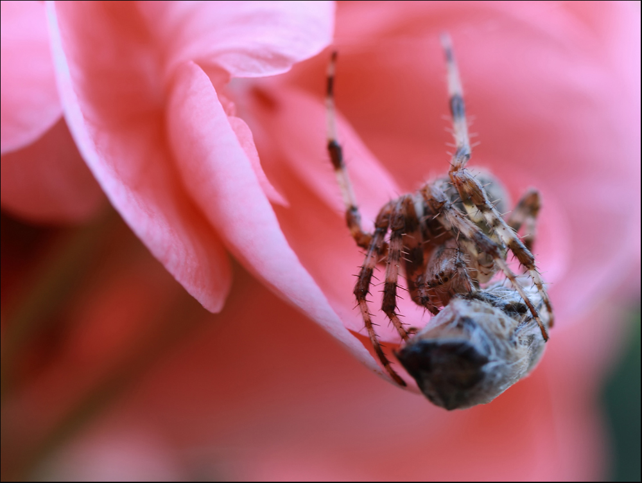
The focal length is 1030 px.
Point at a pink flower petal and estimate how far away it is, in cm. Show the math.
Position in the image: (241, 198)
Endpoints: (174, 83), (379, 373)
Apparent span = sqrt((379 - 174)^2 + (373 - 83)^2) = 355 px
Actual span: about 2.3 cm
Depth = focal length * actual span / apparent span = 1030 * 2.3 / 355 = 6.7 cm
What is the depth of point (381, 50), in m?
0.089
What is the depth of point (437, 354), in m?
0.071
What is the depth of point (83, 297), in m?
0.091
